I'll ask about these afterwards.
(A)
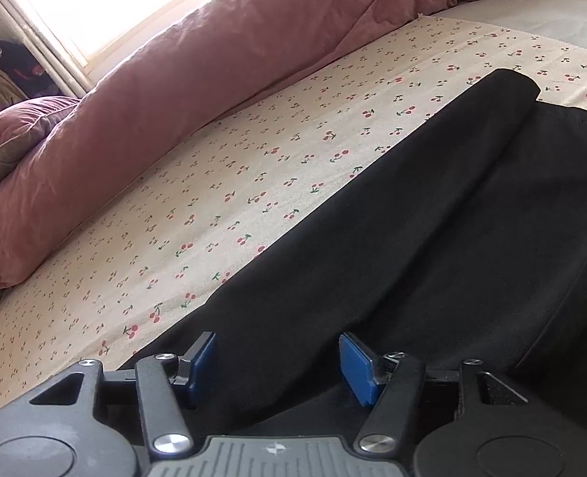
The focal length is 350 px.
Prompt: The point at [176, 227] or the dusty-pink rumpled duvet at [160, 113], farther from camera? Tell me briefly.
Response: That would be the dusty-pink rumpled duvet at [160, 113].

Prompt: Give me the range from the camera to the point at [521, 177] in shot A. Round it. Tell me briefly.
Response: Roughly 0.15 metres.

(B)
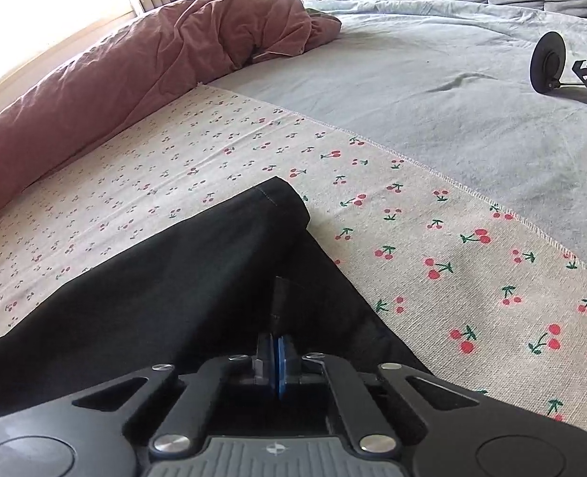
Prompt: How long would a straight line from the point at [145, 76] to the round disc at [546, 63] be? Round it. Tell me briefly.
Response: roughly 0.68 metres

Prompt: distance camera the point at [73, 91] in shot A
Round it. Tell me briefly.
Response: I'd estimate 1.81 metres.

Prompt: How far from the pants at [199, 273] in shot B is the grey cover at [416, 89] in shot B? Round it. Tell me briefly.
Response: Roughly 0.33 metres.

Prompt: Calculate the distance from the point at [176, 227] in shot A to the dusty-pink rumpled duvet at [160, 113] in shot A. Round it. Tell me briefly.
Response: Best guess: 0.24 metres.

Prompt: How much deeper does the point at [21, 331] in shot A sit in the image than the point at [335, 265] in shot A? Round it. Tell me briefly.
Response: 0.22 metres.

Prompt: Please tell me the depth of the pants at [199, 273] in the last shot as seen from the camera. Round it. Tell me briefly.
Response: Close to 0.16 metres.

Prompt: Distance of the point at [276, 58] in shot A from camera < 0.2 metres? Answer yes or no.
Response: no

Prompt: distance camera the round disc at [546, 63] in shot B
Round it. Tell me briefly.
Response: About 0.28 metres.

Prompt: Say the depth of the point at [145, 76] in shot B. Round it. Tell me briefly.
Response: 0.62 metres from the camera.

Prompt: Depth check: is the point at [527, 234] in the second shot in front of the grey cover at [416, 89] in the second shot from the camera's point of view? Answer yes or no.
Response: yes

